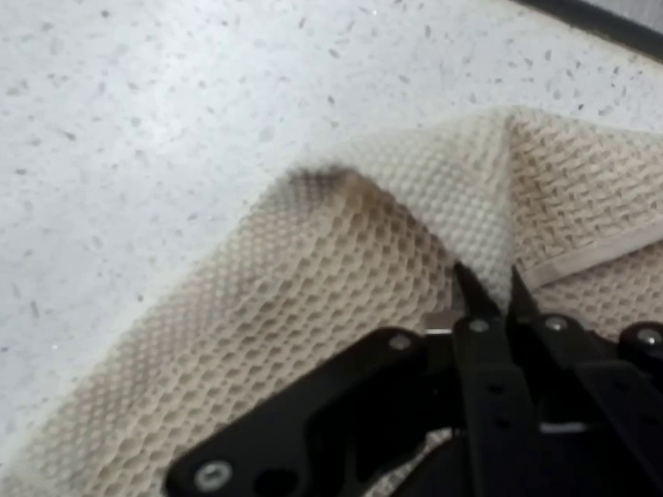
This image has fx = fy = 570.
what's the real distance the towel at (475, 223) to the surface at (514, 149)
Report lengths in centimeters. 2.8 centimeters
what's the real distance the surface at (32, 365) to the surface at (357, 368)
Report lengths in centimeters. 10.7 centimeters
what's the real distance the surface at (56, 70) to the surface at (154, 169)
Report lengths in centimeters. 3.6 centimeters
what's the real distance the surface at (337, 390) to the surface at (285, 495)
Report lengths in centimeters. 2.4 centimeters
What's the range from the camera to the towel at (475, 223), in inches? 5.7 inches
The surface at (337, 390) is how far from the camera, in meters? 0.103 meters
